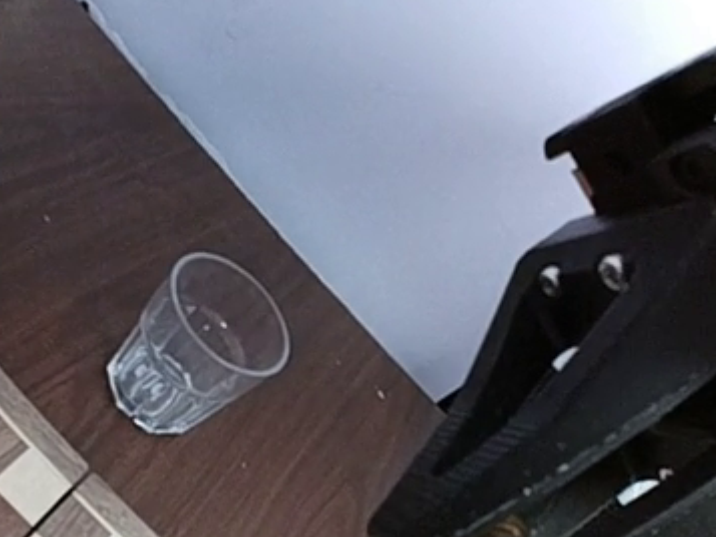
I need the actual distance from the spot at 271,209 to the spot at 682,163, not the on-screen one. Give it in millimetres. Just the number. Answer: 629
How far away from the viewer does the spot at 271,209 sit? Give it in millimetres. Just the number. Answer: 716
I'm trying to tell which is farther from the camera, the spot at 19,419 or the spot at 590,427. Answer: spot at 19,419
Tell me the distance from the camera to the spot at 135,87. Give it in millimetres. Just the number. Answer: 633
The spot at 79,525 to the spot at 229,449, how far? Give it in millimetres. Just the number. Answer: 153
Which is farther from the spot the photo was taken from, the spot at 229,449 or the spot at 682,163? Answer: spot at 229,449
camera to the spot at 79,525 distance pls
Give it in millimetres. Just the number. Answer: 288
